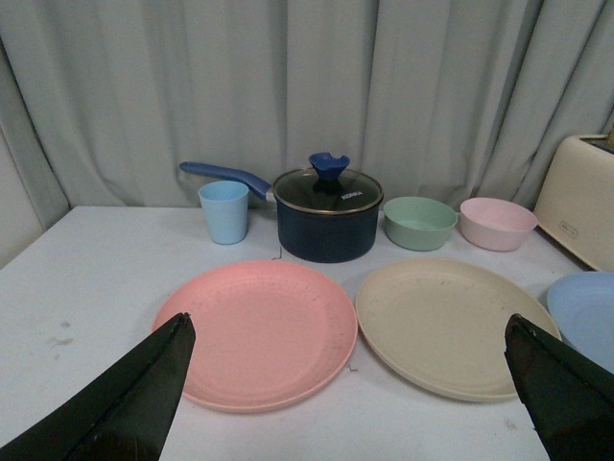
> Along the approach direction, how far must the gripper still advance to reach the pink plate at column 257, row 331?
A: 71 millimetres
B: 476 millimetres
C: 134 millimetres
D: 253 millimetres
D: 253 millimetres
> Is the pink plate right of the gripper or left of it?
A: left
B: right
A: left
